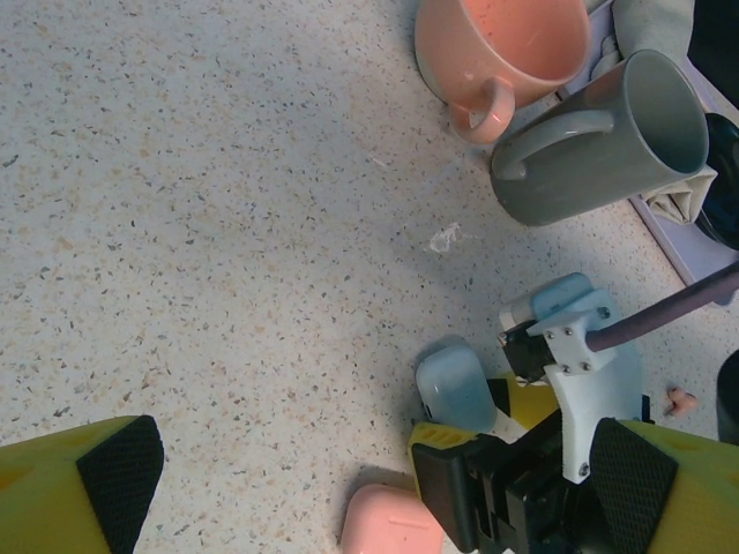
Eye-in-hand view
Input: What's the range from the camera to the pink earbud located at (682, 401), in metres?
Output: 0.384 m.
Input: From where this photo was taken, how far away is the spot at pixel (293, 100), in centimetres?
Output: 28.3 cm.
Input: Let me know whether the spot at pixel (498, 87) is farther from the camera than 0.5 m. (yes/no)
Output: No.
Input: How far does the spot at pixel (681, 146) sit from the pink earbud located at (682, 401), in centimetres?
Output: 22.7 cm.
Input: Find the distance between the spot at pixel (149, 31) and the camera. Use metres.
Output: 0.250 m.
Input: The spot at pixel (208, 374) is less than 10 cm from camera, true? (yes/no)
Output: No.
